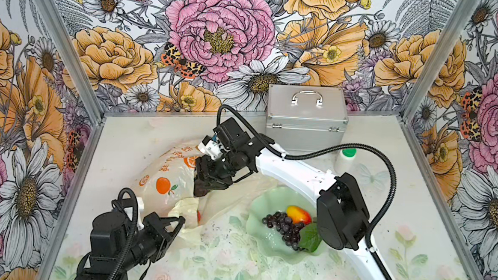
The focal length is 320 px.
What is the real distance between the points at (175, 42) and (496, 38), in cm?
91.1
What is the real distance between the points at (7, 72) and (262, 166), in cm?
66.4
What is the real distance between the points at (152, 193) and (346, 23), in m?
0.771
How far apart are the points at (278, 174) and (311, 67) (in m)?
0.577
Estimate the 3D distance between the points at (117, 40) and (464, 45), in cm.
107.5
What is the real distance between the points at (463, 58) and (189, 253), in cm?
99.4
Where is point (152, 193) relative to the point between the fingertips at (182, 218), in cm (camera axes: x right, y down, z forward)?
-8.5, -5.2, 5.7
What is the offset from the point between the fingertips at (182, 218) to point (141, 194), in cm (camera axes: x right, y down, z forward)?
-11.3, -5.0, 5.5
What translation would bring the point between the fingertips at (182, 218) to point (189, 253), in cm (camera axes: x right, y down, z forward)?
-0.2, 12.3, 12.0
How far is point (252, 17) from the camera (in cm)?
100.0
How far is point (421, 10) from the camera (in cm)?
98.4
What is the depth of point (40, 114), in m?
0.938
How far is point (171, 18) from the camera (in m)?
0.999
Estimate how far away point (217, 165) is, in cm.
84.5
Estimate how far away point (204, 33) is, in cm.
103.7
